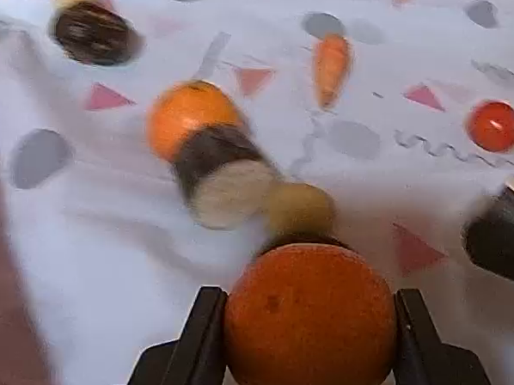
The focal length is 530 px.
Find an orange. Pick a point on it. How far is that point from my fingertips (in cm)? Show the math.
Where the fingertips would meet: pixel (304, 298), depth: about 13.1 cm
Orange: pixel (309, 313), depth: about 10.1 cm
Ahead = object depth - fingertip depth = 10.1 - 13.1 = -3.0 cm
Right of the fingertips: about 0.1 cm
Down from the fingertips: about -0.5 cm
Straight-line distance = sqrt(ahead^2 + right^2 + down^2) = sqrt((-3.0)^2 + 0.1^2 + (-0.5)^2) = 3.0 cm
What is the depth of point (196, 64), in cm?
29.7
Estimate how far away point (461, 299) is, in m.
0.208
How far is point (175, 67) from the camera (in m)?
0.291
